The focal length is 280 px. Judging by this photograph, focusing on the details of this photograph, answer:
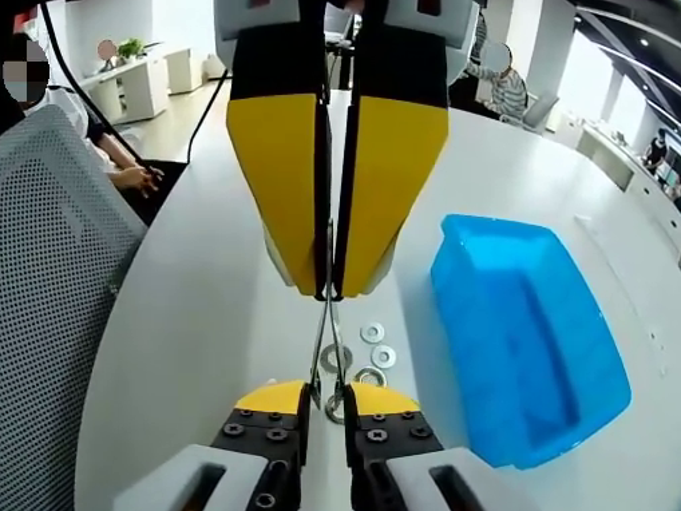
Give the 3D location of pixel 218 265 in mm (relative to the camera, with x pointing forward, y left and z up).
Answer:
(199, 92, -8)

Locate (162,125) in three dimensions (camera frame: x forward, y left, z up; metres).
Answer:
(2.174, 1.745, 1.299)

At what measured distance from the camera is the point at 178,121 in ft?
7.337

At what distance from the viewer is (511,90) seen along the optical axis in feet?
4.810

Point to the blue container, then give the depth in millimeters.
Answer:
(529,343), 176 millimeters

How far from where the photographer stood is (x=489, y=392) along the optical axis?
12.1 centimetres

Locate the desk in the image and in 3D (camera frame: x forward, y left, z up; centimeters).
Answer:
(194, 329), at (16.0, 9.3, -4.8)

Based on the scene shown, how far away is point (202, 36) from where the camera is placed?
8.839 feet

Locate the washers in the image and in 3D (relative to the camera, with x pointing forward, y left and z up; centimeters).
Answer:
(372, 332), at (17.7, -2.1, -4.9)

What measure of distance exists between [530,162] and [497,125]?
0.227 metres

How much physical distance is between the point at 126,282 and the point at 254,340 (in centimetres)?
11.9

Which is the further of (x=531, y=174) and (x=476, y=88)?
(x=476, y=88)

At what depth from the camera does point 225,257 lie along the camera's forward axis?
0.206m

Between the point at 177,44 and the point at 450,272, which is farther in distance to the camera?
the point at 177,44

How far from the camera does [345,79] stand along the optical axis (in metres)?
0.810

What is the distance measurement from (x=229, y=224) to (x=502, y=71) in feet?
6.918

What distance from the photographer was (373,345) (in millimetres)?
171

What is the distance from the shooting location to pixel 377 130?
0.054m

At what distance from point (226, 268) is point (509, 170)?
448 mm

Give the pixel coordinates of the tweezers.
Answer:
(321,335)

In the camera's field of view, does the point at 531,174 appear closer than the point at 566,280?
No
